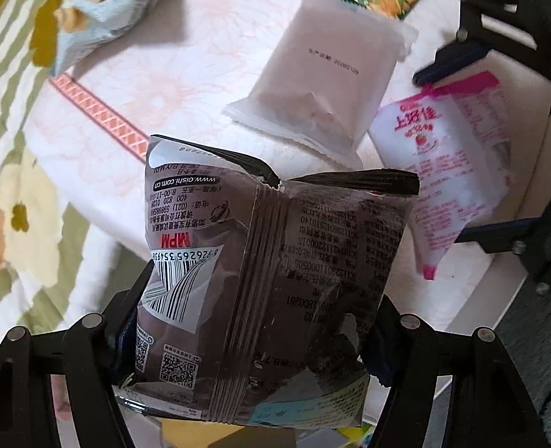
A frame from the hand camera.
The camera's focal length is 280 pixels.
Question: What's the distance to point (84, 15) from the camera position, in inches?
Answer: about 4.6 in

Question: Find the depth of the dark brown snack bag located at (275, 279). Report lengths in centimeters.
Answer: about 7.6 cm

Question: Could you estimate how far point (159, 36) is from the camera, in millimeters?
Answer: about 166 mm

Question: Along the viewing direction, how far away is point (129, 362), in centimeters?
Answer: about 7.3 cm

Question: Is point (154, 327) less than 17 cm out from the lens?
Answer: yes

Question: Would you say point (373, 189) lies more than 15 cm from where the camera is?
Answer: no

